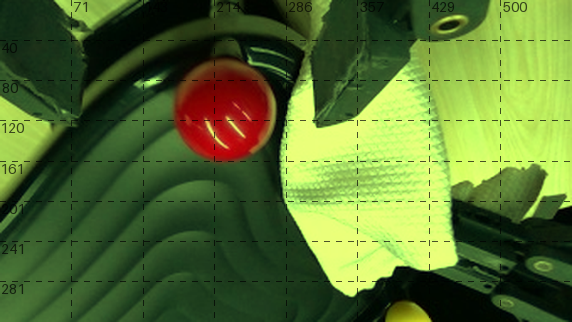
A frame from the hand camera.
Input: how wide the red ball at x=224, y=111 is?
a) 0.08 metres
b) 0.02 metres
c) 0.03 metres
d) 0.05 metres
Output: c
